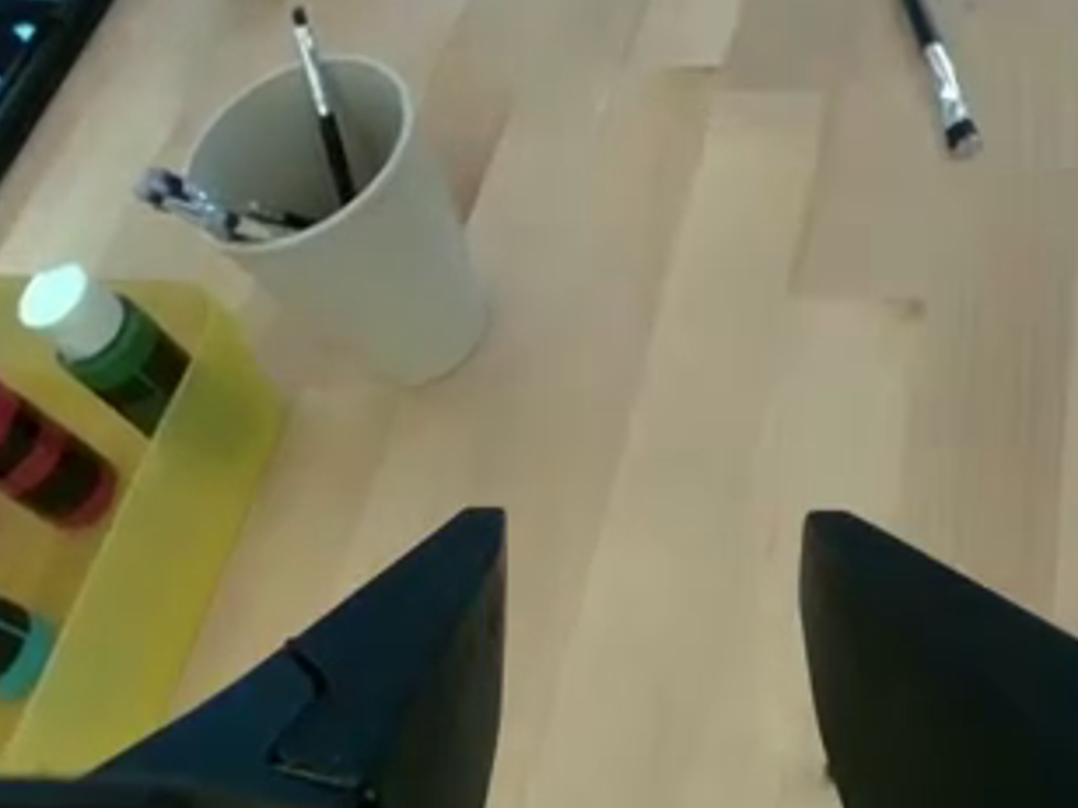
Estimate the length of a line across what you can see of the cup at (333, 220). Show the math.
Actual size ≈ 12.0 cm
Endpoints: (274, 76), (400, 383)
Size in the image = sqrt((400 - 274)^2 + (383 - 76)^2) = 332 px
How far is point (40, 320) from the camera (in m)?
0.373
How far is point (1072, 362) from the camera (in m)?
0.362
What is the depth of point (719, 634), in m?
0.351
